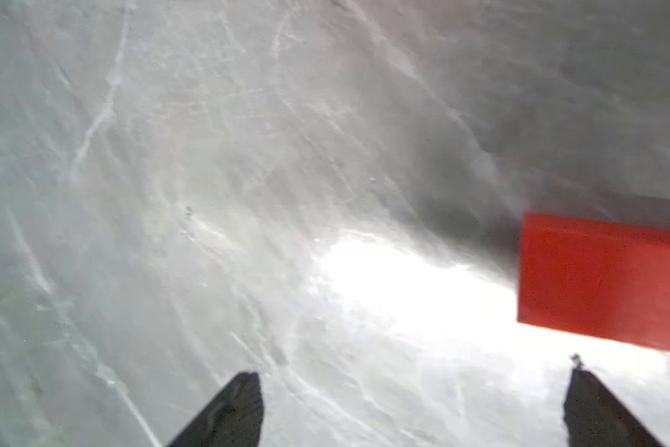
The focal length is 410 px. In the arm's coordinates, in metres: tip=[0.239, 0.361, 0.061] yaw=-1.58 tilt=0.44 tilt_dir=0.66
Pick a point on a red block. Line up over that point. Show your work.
Red block: at (640, 286)
Spot straight below the gripper: (438, 299)
Offset right in the image ≈ 0.059 m
Offset up in the image ≈ 0.017 m
Image right, in the arm's axes = (cos(yaw), sin(yaw)) = (cos(-1.58), sin(-1.58)) = (-0.009, -1.000)
Image up, in the arm's axes = (-sin(yaw), cos(yaw)) = (1.000, -0.009)
Move = offset right * image right + offset up * image up = 0.059 * (-0.009, -1.000) + 0.017 * (1.000, -0.009) = (0.016, -0.059) m
Goal = tip + move = (0.239, 0.361) + (0.016, -0.059) = (0.255, 0.302) m
Distance to move = sqrt(0.016^2 + (-0.059)^2) = 0.061 m
Already lined up (within 0.02 m)? 0.061 >= 0.02, so no
